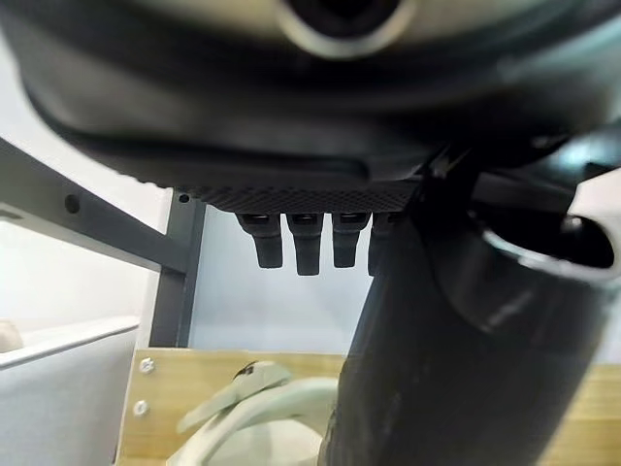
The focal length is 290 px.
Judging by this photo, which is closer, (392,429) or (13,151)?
(392,429)

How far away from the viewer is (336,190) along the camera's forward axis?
0.08 metres

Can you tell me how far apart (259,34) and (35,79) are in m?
0.04

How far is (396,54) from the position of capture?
4.4 cm

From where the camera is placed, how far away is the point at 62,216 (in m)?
0.18

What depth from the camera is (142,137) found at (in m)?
0.06

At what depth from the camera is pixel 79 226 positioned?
195 millimetres

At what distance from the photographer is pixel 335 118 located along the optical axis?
5.3 centimetres

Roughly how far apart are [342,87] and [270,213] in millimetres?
56

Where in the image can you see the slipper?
[262, 408]

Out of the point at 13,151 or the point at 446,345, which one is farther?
the point at 13,151

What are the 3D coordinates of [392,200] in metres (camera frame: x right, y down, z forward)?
(0.019, -0.013, 0.081)

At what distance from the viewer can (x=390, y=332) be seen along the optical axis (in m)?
0.07

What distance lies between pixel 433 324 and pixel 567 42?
0.05 meters

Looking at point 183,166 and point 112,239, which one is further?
point 112,239

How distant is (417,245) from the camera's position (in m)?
0.07

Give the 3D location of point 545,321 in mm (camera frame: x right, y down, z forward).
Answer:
(41, 14, 54)
